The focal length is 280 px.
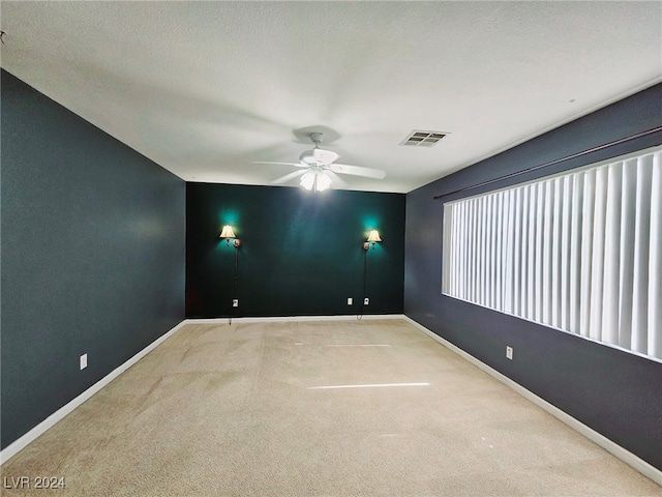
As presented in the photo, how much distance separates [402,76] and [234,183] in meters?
3.95

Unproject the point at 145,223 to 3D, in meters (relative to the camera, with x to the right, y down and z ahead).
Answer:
(-2.35, -0.32, 3.54)

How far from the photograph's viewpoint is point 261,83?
6.00ft

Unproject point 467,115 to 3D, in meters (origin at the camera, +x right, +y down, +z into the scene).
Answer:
(1.09, -1.07, 2.25)

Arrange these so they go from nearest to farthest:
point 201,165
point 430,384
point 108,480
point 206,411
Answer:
1. point 108,480
2. point 206,411
3. point 430,384
4. point 201,165

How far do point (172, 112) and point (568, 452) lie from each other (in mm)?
3891

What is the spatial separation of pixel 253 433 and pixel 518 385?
253 cm

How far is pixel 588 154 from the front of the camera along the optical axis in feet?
7.06

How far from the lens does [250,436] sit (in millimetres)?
2066

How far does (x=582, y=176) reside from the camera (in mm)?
2203

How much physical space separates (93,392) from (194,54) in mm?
3001

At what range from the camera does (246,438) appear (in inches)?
80.4

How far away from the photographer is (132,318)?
3.27m

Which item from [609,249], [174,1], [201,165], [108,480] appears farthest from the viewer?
[201,165]

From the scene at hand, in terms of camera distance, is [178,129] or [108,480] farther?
[178,129]

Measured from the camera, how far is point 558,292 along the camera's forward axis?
7.88 ft

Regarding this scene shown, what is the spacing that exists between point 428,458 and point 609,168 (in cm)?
240

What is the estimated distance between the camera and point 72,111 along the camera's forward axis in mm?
2305

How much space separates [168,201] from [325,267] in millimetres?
2822

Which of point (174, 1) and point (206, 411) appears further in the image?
point (206, 411)

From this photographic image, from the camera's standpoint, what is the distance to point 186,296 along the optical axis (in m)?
4.98

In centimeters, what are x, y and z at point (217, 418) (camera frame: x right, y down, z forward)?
(-92, 138, 227)
